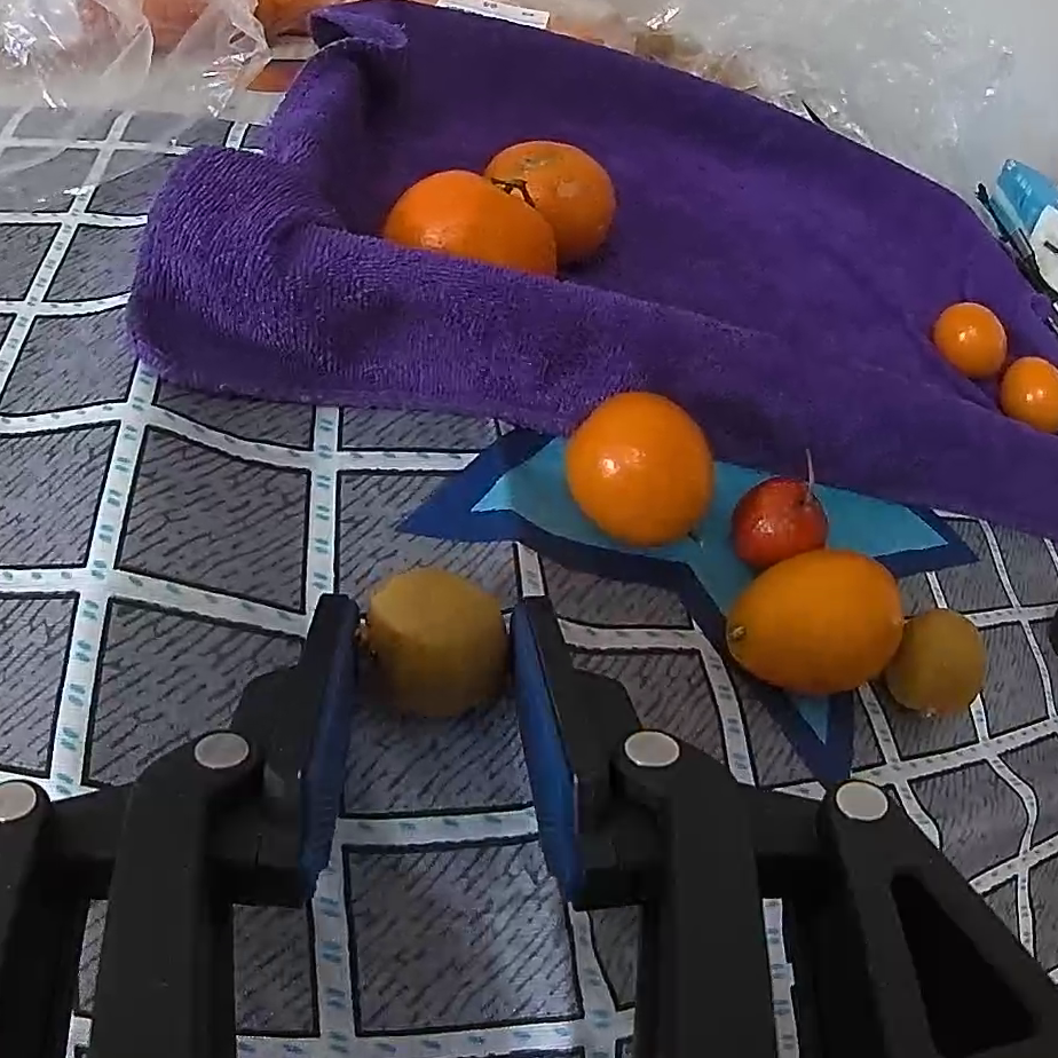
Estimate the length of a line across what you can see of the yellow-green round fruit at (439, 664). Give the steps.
Real size ≈ 2.6 cm
Edge pixels: (420, 568), (450, 717)
Apparent size = √((450 − 420)² + (717 − 568)²) = 152 px
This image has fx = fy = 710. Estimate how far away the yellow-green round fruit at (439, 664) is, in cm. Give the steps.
Depth = focal length × real size / apparent size = 710 × 2.6 / 152 = 12.1 cm
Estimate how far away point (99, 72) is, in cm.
21.4
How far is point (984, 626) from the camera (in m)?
0.154
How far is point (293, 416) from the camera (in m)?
0.156
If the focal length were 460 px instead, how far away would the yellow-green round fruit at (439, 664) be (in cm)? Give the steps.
Depth = focal length × real size / apparent size = 460 × 2.6 / 152 = 7.9 cm
